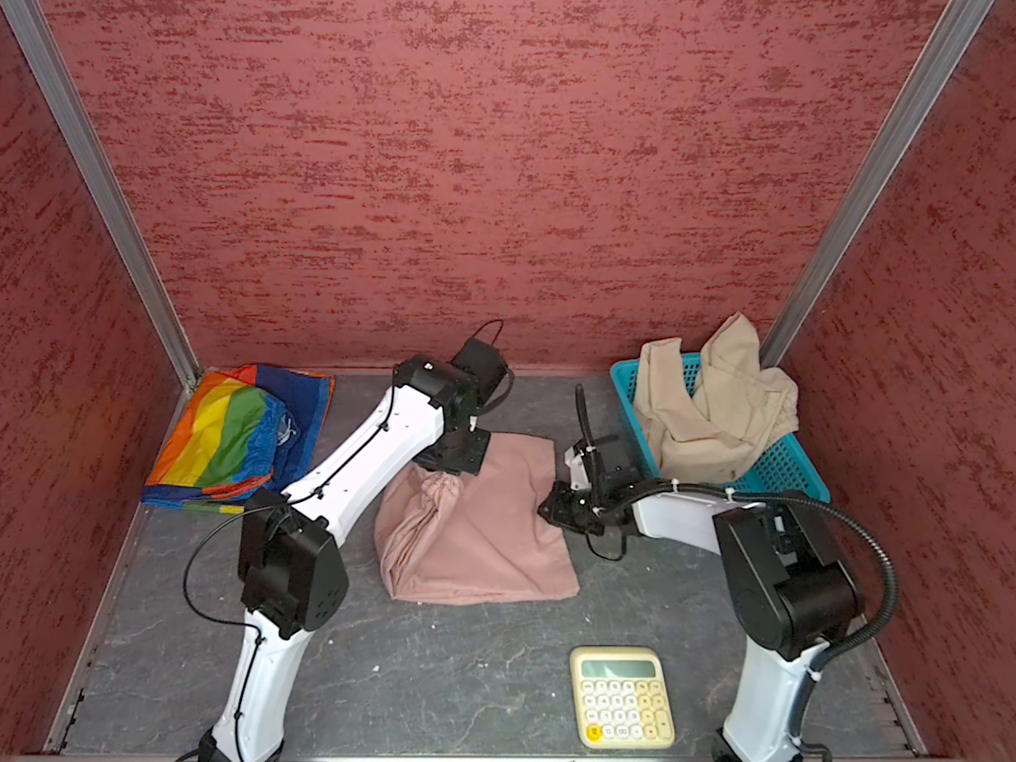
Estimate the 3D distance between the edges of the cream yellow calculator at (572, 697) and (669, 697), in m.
0.133
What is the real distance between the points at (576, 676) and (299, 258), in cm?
82.7
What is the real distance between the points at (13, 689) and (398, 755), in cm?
50.5
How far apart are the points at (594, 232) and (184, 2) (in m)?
0.681
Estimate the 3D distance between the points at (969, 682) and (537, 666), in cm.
55.4
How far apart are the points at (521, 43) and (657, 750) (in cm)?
96.3
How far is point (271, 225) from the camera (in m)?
1.022
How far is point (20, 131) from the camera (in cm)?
79.2
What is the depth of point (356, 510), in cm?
57.6
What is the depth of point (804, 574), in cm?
53.7
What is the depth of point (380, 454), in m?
0.584
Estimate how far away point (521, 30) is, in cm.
79.2
